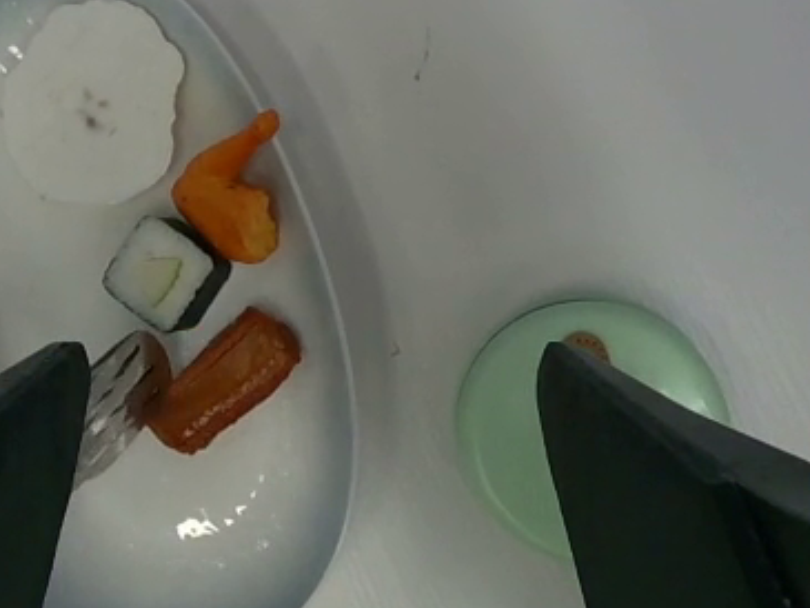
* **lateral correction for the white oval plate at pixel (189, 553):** Left.
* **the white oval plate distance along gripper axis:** 6.5 centimetres.
